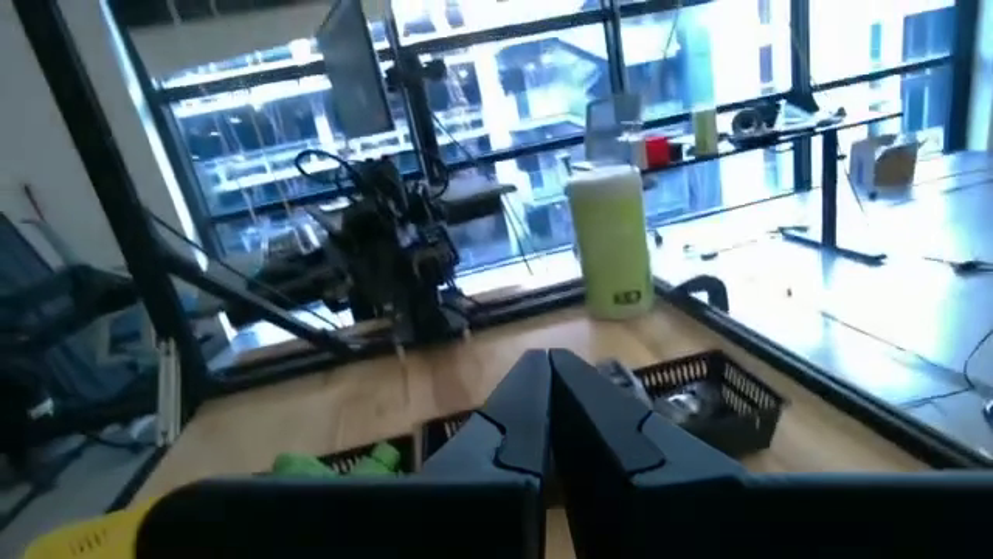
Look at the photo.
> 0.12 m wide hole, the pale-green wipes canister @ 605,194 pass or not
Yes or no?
yes
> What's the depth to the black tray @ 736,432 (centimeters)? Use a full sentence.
From the lens, the black tray @ 736,432 is about 41.1 cm away.
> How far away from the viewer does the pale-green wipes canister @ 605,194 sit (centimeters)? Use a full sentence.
The pale-green wipes canister @ 605,194 is at a depth of 68.0 cm.
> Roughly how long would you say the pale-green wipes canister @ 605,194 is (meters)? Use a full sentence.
The physical length of the pale-green wipes canister @ 605,194 comes to roughly 0.215 m.
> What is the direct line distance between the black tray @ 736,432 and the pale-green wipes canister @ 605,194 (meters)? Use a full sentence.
The direct distance between the black tray @ 736,432 and the pale-green wipes canister @ 605,194 works out to 0.364 m.
